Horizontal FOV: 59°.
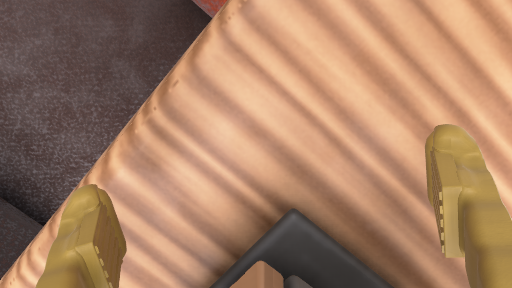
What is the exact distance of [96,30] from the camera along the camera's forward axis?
573 millimetres

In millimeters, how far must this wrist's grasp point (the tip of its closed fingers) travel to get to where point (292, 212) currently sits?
32

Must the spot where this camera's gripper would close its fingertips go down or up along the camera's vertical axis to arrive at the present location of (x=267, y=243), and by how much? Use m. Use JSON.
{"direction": "down", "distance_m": 0.026}

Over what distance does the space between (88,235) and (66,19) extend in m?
0.498

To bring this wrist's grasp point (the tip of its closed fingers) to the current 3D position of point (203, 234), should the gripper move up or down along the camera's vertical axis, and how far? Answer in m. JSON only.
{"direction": "down", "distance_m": 0.026}

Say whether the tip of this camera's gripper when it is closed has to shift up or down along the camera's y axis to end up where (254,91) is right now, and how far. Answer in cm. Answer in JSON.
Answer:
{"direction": "up", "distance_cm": 4.2}

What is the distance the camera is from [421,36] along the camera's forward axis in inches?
7.39

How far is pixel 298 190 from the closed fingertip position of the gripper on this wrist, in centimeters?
4.1

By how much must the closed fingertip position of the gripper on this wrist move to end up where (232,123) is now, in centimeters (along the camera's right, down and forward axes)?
(-1.5, -2.8, 2.7)

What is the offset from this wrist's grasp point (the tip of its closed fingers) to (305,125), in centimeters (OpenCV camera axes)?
(1.8, -2.7, 2.7)

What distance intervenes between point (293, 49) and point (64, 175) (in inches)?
21.49

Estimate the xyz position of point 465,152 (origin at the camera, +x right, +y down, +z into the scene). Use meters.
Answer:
(0.069, 0.003, 0.149)

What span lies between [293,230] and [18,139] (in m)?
0.549

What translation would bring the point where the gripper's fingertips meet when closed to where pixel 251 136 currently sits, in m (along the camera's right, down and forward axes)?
(-0.007, -0.022, 0.029)

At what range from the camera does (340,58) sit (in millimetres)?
191

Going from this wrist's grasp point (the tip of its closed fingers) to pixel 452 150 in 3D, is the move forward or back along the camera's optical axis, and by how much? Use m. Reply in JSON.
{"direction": "back", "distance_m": 0.026}

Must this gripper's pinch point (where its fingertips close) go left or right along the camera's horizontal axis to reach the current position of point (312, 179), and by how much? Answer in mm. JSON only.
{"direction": "right", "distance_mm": 22}

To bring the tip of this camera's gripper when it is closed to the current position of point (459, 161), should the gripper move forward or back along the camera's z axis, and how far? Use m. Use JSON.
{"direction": "back", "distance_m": 0.031}

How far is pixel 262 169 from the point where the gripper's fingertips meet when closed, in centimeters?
3.5

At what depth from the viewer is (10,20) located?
0.571 metres
